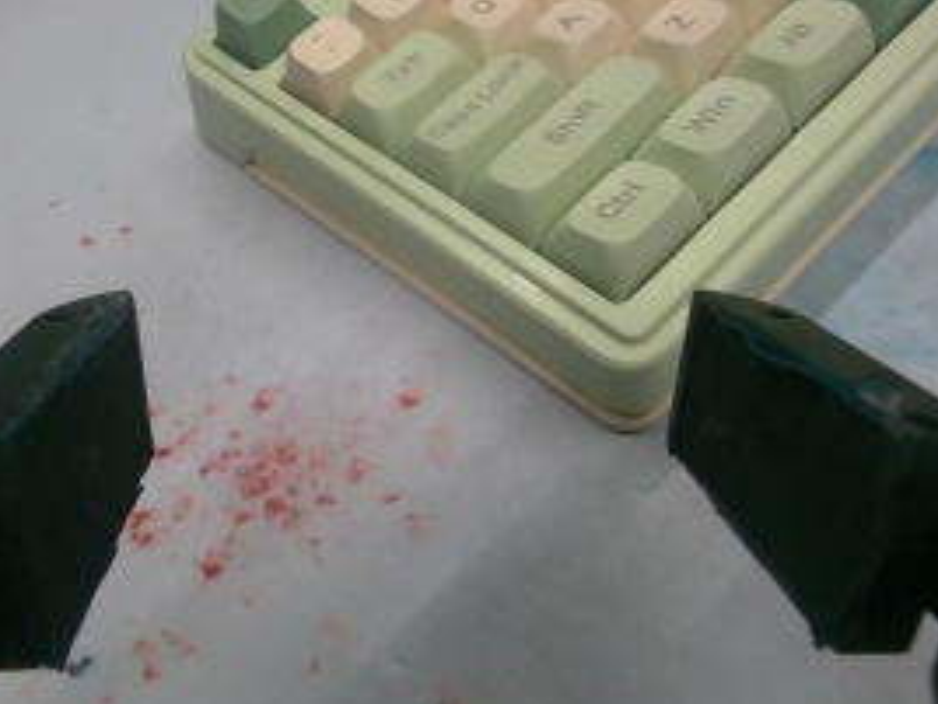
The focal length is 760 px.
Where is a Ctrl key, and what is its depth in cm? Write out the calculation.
Position in the image: (621, 232)
Edges: (579, 274), (678, 175)
Size in the image = sqrt((678 - 579)^2 + (274 - 175)^2) = 140 px
Physical size: about 2.3 cm
Depth = focal length * physical size / size in the image = 760 * 2.3 / 140 = 12.5 cm
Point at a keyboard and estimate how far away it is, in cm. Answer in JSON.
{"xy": [589, 141], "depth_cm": 13.3}
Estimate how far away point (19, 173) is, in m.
0.233
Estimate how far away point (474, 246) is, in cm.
13.8
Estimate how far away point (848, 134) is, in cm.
12.9
